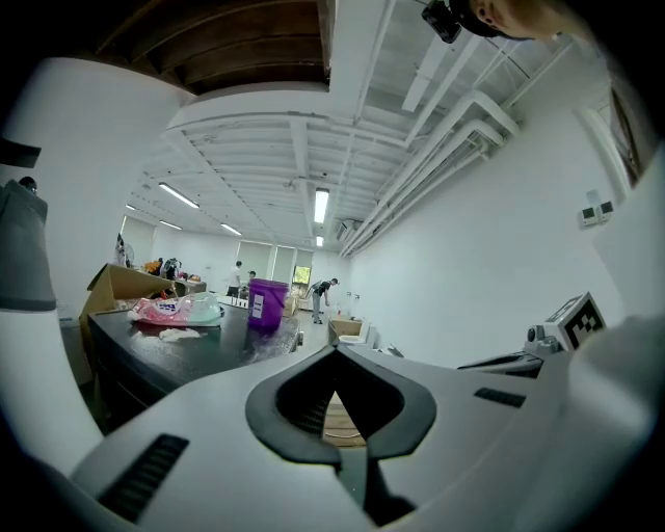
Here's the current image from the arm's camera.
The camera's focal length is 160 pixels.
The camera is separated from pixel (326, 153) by 1713 millimeters.
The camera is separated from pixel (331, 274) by 4706 millimeters.
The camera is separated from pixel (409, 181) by 1525 millimeters.
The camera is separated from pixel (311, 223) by 3581 millimeters.
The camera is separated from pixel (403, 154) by 1496 millimeters.
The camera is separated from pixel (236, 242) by 4212 millimeters.
